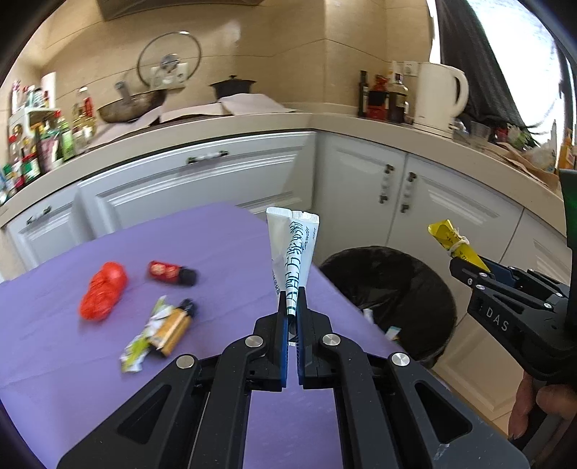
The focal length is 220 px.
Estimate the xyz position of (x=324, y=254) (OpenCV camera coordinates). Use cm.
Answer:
(14.6, 5.3, 96.9)

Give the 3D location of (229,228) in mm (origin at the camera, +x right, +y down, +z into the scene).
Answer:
(-106, -24, 370)

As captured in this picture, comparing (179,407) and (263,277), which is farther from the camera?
(263,277)

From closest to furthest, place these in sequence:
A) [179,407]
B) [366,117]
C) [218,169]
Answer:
[179,407], [218,169], [366,117]

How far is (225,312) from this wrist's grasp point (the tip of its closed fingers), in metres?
0.12

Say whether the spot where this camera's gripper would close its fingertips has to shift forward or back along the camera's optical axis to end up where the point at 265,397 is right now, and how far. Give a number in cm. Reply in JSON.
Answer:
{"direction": "forward", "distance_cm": 2.0}

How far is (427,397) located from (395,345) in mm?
160

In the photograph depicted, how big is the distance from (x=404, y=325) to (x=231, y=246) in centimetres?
37.1

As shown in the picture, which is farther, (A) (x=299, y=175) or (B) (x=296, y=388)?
(A) (x=299, y=175)

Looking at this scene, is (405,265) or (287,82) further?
(287,82)

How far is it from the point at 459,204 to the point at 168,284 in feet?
2.01

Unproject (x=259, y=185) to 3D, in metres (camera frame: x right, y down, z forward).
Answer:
(-0.107, -0.187, 0.707)

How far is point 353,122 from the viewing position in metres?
0.58

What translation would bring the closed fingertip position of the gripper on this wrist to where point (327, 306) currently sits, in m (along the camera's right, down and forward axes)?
(0.040, 0.035, 0.102)

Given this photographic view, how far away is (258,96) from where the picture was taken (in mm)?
781

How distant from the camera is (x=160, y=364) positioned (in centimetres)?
16.4

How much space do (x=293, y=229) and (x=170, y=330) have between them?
0.496ft

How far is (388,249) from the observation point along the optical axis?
445 mm

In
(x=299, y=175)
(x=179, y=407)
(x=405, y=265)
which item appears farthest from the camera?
(x=299, y=175)

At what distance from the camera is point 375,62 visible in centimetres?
78.3

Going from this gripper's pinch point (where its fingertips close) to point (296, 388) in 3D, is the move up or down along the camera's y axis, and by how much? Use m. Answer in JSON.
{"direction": "down", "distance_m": 0.089}

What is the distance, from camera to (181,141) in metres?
0.52

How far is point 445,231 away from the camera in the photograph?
0.18 meters

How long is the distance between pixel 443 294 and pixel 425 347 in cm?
10.7

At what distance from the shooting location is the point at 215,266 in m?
0.29

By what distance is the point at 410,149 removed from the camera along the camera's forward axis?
0.46 meters

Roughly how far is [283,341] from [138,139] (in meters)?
0.63
